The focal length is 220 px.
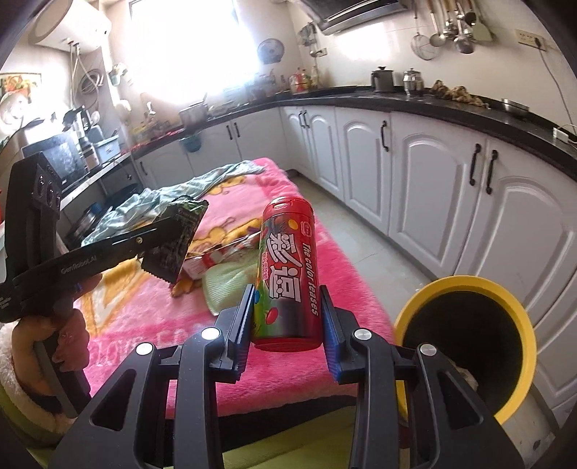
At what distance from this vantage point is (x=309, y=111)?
123.5 cm

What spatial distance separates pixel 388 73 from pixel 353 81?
19.91 inches

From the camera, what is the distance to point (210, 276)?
1.019 ft

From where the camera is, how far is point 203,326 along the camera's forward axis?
0.27 metres

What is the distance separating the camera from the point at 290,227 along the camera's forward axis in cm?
12.2

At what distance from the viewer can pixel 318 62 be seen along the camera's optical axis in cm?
166.9

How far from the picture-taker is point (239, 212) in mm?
510

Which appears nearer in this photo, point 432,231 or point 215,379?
point 215,379

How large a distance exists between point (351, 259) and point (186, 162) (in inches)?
55.96

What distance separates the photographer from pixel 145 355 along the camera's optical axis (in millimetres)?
60

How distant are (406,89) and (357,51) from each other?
0.76 meters

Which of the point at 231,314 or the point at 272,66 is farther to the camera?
the point at 272,66

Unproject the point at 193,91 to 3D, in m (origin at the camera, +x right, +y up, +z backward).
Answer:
(-0.910, 1.385, -1.684)

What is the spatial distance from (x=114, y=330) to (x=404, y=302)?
38.16 inches

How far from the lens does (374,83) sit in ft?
3.44

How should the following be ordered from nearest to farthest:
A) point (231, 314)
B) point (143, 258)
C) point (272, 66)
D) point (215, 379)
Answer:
point (215, 379) < point (231, 314) < point (143, 258) < point (272, 66)

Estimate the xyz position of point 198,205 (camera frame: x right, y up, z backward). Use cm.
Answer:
(-7.8, 2.5, -18.0)

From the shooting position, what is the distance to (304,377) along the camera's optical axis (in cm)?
19.9

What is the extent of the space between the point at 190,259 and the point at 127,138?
2.01 meters

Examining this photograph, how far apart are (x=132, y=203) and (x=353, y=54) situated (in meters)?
1.75

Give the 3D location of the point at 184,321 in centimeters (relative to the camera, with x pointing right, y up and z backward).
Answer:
(-15.2, -12.8, -28.4)

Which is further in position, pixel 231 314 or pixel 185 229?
pixel 185 229

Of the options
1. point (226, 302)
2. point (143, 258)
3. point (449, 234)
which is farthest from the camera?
point (449, 234)
